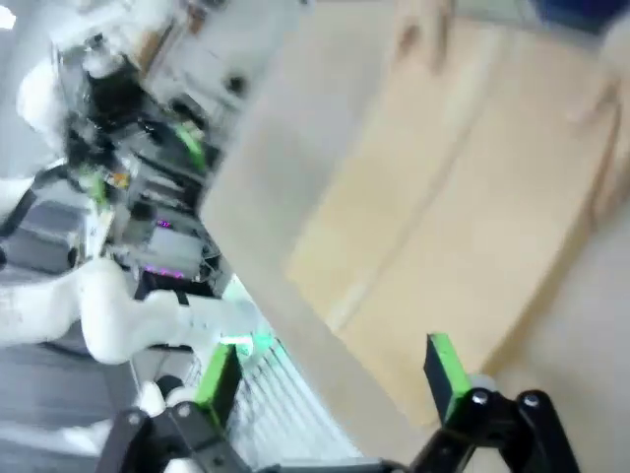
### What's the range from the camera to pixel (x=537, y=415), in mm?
From the viewpoint of this photo, pixel (x=537, y=415) is 78 mm away.

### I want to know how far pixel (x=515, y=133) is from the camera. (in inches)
The estimated depth of pixel (x=515, y=133) from the camera is 10.1 in.

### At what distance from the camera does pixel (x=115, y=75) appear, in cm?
In this image, the depth of pixel (x=115, y=75) is roughly 28.9 cm.

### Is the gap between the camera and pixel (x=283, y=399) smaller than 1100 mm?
yes

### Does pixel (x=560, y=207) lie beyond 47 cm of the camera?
no

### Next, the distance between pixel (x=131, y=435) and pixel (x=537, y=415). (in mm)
distance from pixel (x=131, y=435) to pixel (x=537, y=415) is roughly 116 mm

